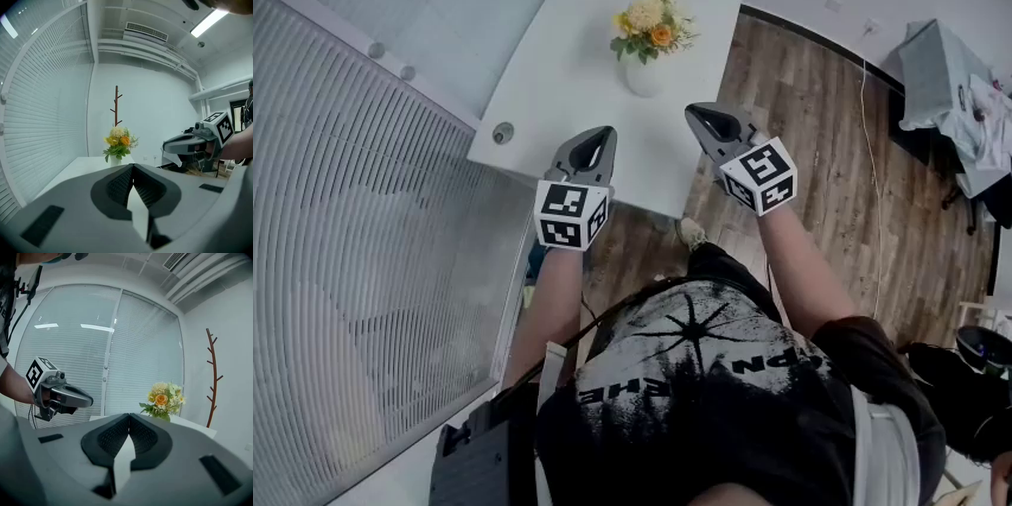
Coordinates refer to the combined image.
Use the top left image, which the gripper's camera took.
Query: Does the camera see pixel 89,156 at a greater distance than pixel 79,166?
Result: yes
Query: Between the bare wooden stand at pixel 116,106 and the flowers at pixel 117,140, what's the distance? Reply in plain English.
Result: The distance is about 0.86 metres.
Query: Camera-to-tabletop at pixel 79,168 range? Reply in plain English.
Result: The camera is 0.59 metres from the tabletop at pixel 79,168.
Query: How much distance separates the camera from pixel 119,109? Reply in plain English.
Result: The camera is 1.53 metres from pixel 119,109.
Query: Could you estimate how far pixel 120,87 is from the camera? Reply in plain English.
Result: Roughly 1.55 metres from the viewpoint.
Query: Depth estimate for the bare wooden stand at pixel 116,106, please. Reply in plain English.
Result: Depth: 1.07 metres.
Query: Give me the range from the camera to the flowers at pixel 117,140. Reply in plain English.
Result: Close to 0.29 metres.
